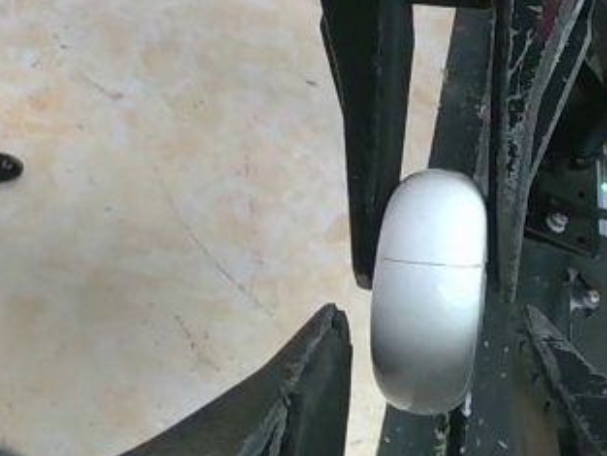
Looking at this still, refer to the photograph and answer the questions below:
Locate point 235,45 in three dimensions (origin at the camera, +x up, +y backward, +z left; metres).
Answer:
(0.111, -0.472, 0.040)

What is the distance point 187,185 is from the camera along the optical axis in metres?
0.403

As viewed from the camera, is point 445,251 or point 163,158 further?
point 163,158

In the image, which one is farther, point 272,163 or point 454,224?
point 272,163

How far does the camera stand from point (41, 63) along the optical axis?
16.38 inches

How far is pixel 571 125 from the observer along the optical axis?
481mm

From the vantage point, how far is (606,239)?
484mm

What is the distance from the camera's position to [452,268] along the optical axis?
0.131 m

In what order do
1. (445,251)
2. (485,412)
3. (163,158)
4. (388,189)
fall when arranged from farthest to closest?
(163,158), (485,412), (388,189), (445,251)

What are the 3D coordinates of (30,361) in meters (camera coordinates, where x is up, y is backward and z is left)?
(-0.054, -0.329, 0.110)

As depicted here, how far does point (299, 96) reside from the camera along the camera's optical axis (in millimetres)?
468

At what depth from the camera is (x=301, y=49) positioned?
0.490 meters

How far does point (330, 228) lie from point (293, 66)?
12.0cm

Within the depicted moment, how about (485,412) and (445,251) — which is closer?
(445,251)

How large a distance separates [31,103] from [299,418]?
1.113 ft

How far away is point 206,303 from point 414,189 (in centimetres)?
24.2

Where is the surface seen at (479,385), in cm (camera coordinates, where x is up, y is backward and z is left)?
(-8.3, -39.0, -9.3)

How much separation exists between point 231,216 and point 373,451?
138 mm

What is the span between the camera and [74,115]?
40.5 cm

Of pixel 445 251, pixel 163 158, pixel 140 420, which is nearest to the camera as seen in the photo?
pixel 445 251

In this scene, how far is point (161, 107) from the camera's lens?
0.426 m

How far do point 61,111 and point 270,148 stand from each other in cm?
10.9
